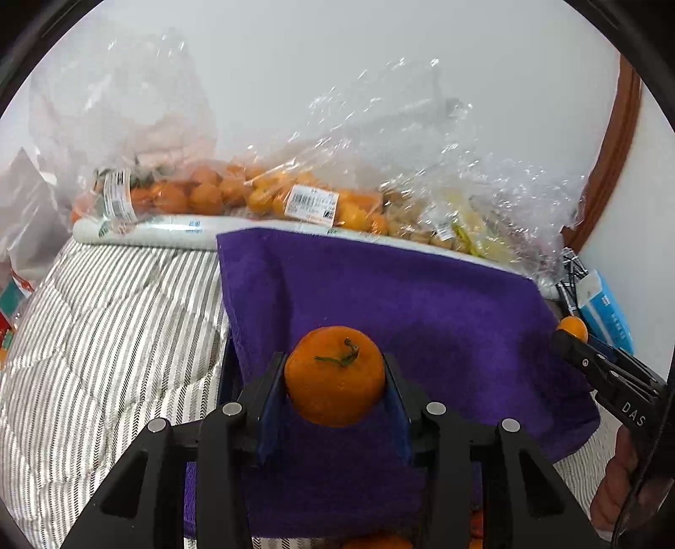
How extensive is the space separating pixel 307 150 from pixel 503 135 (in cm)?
32.1

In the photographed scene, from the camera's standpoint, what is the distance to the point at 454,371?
18.7cm

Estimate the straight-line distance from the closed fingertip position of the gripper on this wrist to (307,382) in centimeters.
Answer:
4.0

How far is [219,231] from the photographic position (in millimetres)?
209

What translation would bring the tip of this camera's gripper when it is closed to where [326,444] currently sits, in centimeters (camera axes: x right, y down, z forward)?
(-0.4, 5.4, 0.3)

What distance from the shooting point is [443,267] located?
9.43 inches

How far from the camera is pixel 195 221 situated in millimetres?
207

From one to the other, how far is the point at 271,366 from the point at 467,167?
1.093ft

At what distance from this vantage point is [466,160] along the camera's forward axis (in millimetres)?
278

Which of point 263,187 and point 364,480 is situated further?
point 263,187

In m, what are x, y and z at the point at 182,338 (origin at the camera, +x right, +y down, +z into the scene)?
(-0.110, 0.032, 0.164)

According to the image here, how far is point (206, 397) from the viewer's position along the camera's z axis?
0.140 metres

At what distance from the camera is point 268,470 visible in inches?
4.55

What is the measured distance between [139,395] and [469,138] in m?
0.449

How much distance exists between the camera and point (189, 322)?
17.5 centimetres

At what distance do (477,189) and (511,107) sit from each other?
0.189m

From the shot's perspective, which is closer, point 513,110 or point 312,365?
point 312,365

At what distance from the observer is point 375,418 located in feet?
0.493

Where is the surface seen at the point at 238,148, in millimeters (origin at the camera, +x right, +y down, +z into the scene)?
(-116, -175, 265)

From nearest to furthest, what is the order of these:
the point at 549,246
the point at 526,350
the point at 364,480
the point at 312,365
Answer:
the point at 312,365 → the point at 364,480 → the point at 526,350 → the point at 549,246

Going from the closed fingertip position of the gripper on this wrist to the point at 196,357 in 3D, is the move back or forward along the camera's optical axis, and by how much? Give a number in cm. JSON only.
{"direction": "forward", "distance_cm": 2.7}

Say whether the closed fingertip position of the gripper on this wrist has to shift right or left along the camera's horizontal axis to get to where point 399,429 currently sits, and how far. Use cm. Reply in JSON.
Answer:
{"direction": "right", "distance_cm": 2.2}

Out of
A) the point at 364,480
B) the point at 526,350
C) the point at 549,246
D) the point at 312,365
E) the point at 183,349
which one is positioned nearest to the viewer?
the point at 312,365

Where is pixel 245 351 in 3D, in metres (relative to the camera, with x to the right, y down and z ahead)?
(-0.049, 0.032, 0.135)

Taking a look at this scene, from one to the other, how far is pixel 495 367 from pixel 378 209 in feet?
0.694

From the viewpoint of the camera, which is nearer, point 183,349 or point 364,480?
point 364,480

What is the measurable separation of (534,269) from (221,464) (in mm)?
366
